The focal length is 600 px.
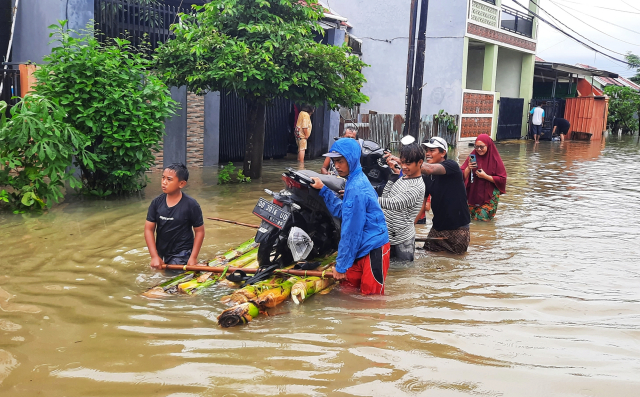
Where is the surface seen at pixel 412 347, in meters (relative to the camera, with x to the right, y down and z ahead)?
(0.62, 1.00, 4.00)

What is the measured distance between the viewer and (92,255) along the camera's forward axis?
6.34 metres

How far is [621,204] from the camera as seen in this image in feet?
35.1

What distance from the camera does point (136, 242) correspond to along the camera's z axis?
6.98m

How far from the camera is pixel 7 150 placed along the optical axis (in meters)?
7.98

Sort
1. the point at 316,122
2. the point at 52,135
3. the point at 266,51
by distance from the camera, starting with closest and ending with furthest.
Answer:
the point at 52,135 → the point at 266,51 → the point at 316,122

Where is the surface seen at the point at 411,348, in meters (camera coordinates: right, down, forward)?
(0.61, 1.00, 3.98)

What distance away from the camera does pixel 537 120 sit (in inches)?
1097

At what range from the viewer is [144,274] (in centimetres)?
575

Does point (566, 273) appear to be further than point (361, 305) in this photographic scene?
Yes

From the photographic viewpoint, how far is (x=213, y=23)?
10766 millimetres

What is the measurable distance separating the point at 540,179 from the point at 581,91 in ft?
77.7

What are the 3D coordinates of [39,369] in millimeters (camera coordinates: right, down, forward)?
(-1628, 993, 3467)

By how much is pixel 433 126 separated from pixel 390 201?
56.6 ft

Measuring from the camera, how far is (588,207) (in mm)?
10359

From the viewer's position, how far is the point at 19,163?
7.96 m

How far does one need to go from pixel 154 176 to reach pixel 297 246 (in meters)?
7.58

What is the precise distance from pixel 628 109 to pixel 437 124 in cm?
1859

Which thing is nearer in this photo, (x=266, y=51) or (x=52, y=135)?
(x=52, y=135)

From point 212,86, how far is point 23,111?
360cm

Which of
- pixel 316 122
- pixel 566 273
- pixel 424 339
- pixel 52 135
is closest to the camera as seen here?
pixel 424 339

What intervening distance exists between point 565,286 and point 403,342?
232 cm

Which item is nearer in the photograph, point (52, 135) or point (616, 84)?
point (52, 135)
